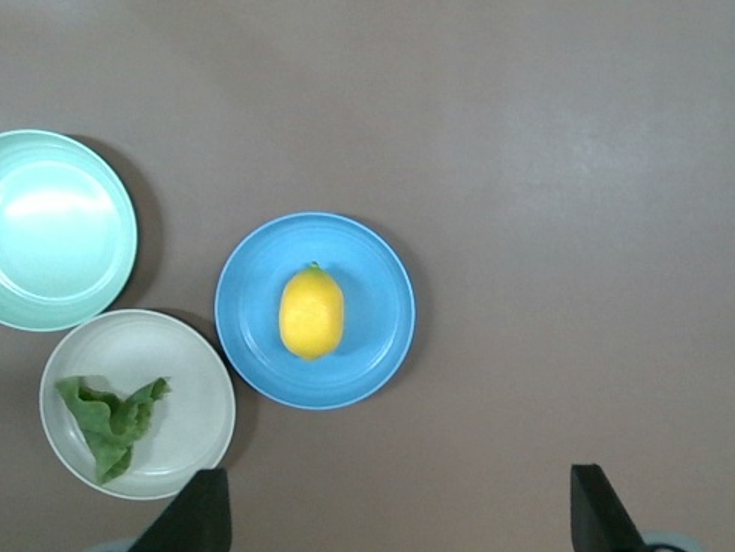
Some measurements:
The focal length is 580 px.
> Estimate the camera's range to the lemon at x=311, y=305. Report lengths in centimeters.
54.1
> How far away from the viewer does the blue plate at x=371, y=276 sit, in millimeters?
592
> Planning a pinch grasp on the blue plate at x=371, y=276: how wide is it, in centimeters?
19.8
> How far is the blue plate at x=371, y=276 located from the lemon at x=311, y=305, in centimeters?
7.6
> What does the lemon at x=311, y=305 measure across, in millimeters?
59
